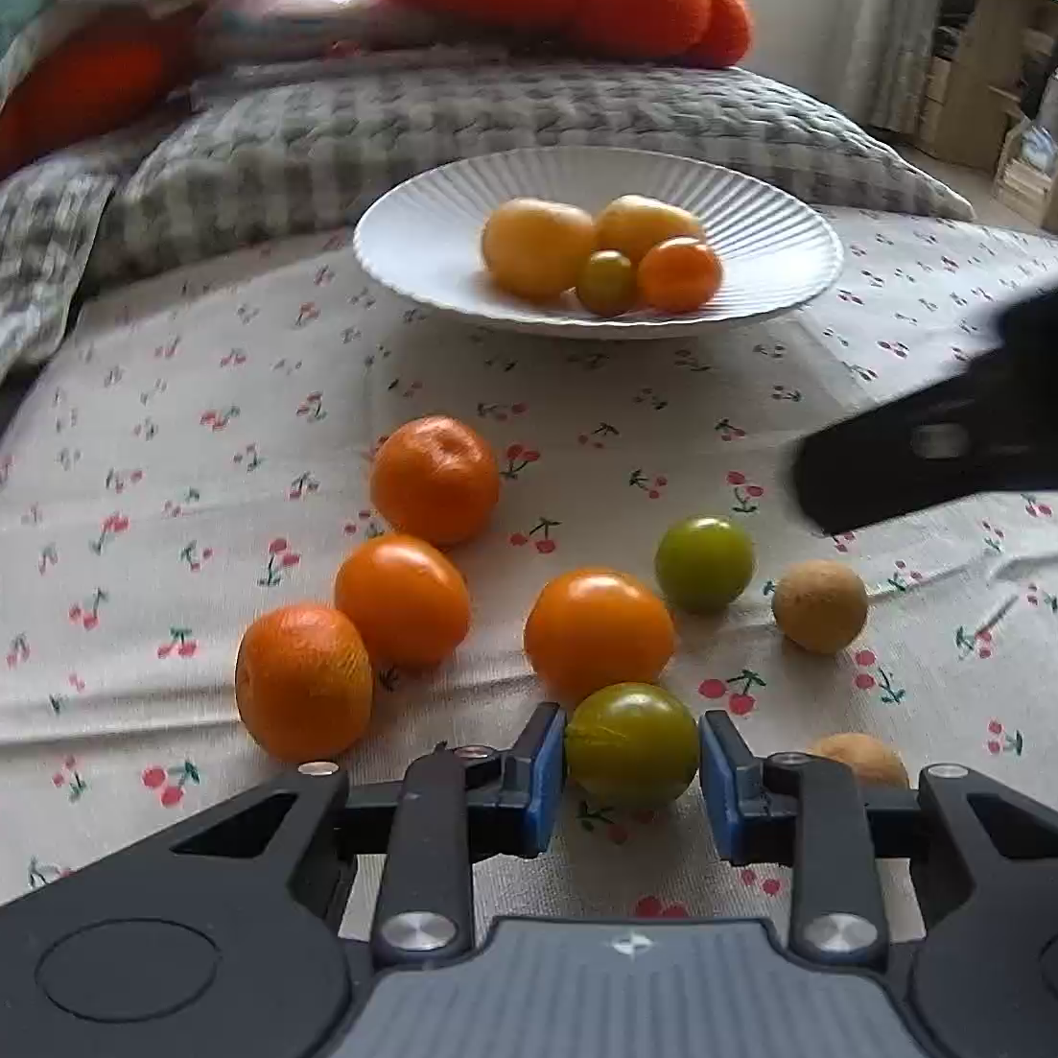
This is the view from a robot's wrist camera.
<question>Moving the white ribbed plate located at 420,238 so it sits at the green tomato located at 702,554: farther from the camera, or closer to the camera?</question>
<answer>closer</answer>
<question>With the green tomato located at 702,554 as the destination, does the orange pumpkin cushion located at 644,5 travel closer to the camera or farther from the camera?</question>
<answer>closer</answer>
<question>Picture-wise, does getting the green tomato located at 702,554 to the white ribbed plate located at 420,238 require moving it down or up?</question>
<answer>up</answer>
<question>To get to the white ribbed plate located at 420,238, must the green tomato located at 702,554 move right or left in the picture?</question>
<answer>left</answer>
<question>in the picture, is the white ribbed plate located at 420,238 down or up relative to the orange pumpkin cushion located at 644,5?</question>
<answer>down</answer>
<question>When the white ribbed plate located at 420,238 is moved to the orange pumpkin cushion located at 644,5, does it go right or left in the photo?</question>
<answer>right</answer>
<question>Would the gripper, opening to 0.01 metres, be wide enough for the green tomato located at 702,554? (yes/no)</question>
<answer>no</answer>
